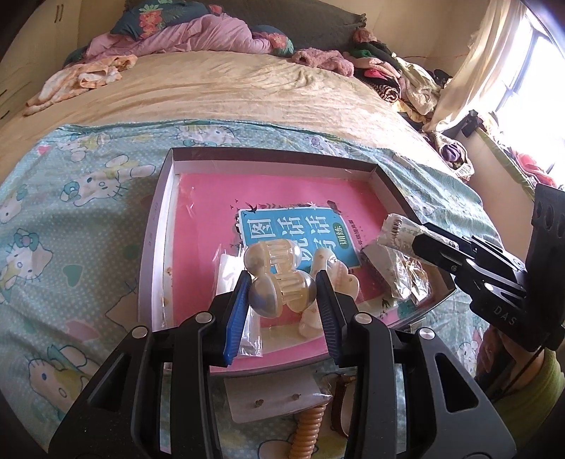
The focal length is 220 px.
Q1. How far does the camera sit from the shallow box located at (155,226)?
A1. 16.5cm

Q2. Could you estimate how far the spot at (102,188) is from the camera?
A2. 18.9cm

